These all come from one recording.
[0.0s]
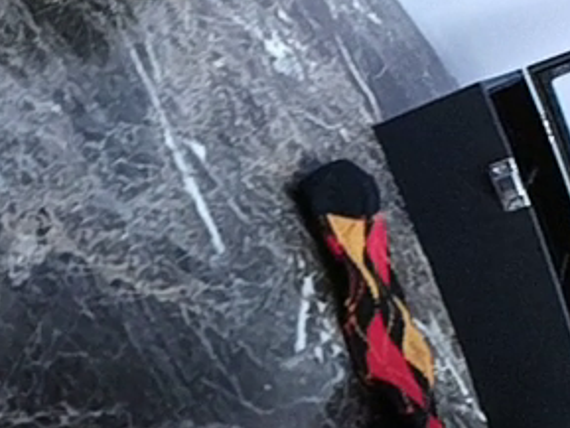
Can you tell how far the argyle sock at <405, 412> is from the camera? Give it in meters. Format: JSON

{"value_m": 0.288}

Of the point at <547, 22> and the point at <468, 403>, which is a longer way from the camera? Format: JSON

{"value": "point at <547, 22>"}

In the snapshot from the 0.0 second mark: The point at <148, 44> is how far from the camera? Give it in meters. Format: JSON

{"value_m": 0.255}

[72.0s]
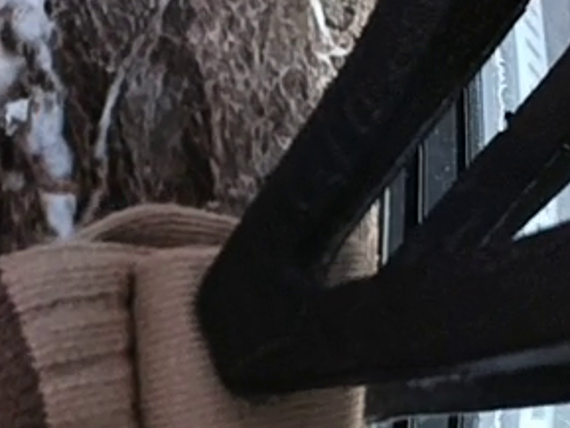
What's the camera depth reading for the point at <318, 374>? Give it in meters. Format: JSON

{"value_m": 0.073}

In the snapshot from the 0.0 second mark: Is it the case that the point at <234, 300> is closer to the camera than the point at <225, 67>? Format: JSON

{"value": true}

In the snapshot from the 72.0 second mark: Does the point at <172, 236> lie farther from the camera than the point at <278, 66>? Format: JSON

{"value": false}

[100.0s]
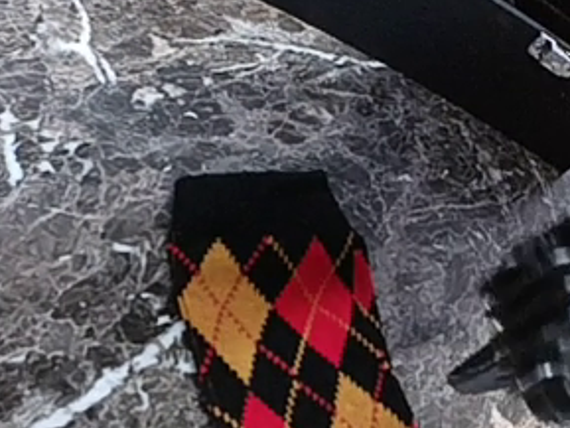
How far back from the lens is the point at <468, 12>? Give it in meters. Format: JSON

{"value_m": 0.352}

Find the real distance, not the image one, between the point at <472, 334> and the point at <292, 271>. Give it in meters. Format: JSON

{"value_m": 0.099}

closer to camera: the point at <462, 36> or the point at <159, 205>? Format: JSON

{"value": "point at <159, 205>"}

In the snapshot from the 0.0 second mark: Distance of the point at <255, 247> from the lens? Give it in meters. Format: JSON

{"value_m": 0.270}

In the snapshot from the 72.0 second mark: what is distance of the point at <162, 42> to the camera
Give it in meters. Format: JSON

{"value_m": 0.110}

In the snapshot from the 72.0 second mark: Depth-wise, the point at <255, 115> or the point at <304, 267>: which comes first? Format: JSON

{"value": "point at <304, 267>"}

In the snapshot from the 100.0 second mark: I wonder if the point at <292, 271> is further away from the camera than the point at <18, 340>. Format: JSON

{"value": true}

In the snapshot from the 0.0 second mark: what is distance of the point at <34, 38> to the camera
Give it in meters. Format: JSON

{"value_m": 0.204}

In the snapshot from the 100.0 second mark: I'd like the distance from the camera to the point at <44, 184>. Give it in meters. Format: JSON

{"value_m": 0.264}

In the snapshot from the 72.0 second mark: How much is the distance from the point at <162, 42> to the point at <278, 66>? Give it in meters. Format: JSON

{"value_m": 0.031}

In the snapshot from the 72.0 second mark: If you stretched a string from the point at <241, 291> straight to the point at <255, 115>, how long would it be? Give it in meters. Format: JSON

{"value_m": 0.054}

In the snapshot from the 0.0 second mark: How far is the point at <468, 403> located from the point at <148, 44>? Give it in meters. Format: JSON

{"value_m": 0.302}

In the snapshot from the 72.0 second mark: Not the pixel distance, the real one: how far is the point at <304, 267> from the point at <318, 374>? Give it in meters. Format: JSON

{"value_m": 0.012}

